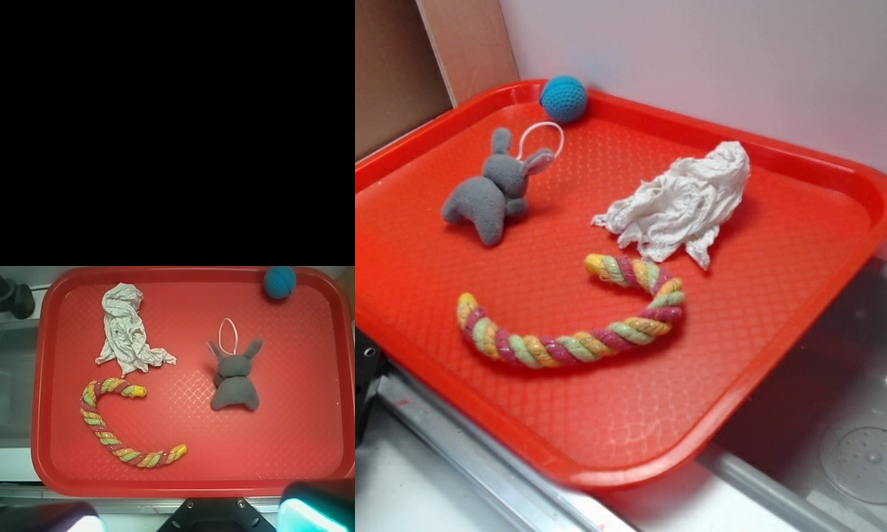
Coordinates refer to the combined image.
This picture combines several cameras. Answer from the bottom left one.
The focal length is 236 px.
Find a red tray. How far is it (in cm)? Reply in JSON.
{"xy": [314, 444], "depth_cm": 29.8}
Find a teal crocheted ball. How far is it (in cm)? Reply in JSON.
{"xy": [279, 280], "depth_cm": 28.6}
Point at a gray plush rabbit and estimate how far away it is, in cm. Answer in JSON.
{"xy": [235, 380], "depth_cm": 26.9}
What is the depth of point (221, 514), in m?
0.276
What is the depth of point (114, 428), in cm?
29.5
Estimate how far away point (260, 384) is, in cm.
30.3
